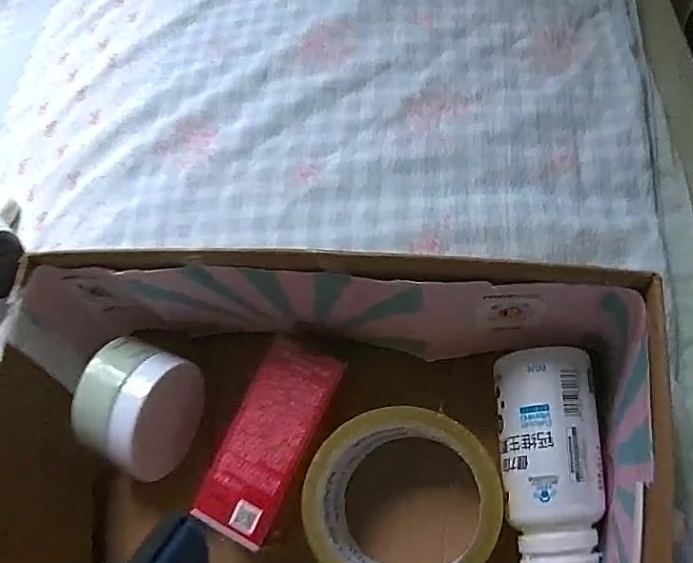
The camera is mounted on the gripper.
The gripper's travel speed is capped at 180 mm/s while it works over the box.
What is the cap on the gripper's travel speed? 180 mm/s
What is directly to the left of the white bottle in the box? The roll of tape is next to the bottle on its left.
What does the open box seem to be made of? It seems to be made of brown cardboard.
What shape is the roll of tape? A round ring
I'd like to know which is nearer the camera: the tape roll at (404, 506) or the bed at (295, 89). the tape roll
